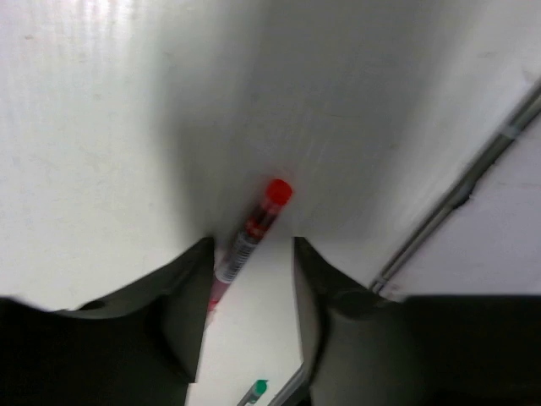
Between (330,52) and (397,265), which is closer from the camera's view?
(330,52)

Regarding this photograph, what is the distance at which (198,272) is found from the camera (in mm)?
109

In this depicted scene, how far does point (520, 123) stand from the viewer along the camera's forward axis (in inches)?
4.70

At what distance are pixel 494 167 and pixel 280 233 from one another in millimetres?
90

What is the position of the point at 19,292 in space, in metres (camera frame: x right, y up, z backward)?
(-0.119, -0.042, -0.159)

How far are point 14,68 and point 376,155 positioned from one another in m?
0.117

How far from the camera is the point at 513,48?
0.100m

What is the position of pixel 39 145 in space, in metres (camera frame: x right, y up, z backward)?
(-0.073, 0.020, -0.107)

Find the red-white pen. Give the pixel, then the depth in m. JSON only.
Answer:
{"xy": [250, 229], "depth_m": 0.137}

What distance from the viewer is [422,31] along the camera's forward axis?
0.094 m

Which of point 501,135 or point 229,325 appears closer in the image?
point 501,135

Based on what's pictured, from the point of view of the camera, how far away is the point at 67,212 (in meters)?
0.128

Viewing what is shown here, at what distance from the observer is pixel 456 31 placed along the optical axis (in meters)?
0.095

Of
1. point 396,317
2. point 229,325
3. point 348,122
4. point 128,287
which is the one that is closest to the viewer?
point 396,317

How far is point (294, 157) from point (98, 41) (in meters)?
0.069

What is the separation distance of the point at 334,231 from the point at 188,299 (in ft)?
0.257

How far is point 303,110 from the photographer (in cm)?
10.8

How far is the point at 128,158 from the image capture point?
0.114 m
